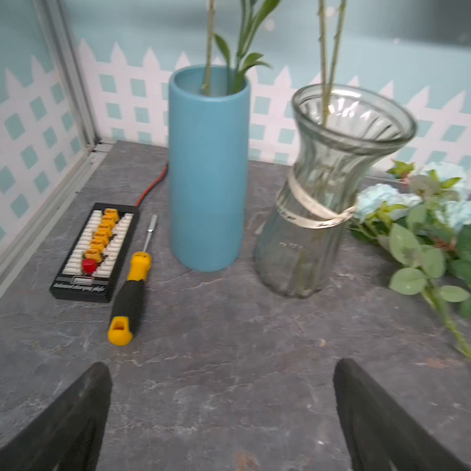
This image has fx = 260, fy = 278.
Tell me if the blue vase is wider than 3.6 cm.
yep
Which of the black connector board and the blue vase is at the front, depth-wise?
the blue vase
Depth estimate for the yellow-and-black screwdriver, please.
29.6 cm
Distance between the blue vase at (207,171) and the yellow-and-black screwdriver at (128,293) please
15.9 cm
